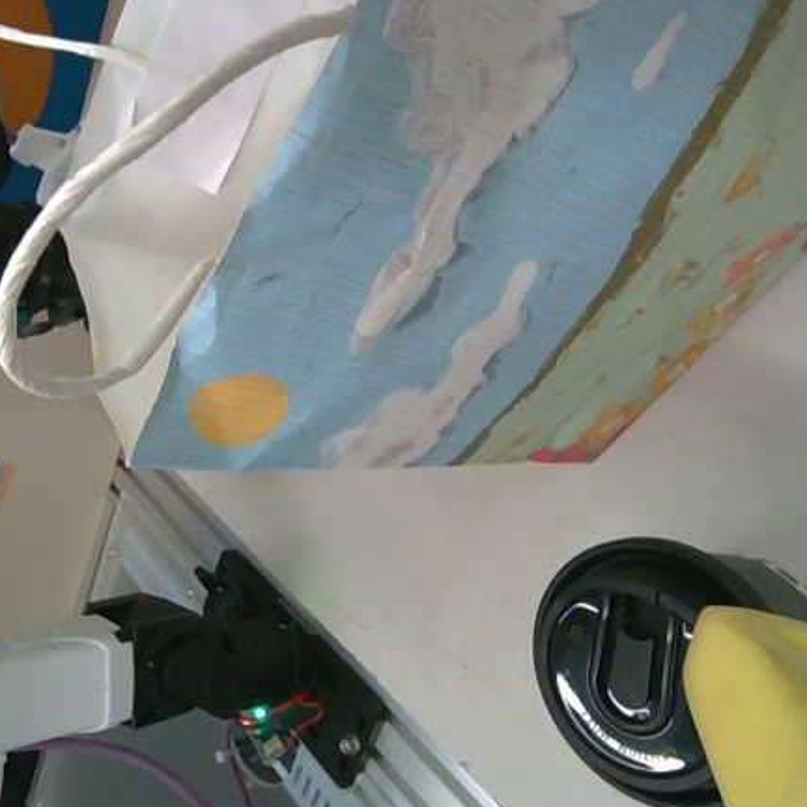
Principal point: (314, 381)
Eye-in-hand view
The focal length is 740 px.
- In the camera's frame, with x forward, y right, z up, what is the (x, y, z) position of the lid in centimetres?
= 24.7, 10.4, -7.9
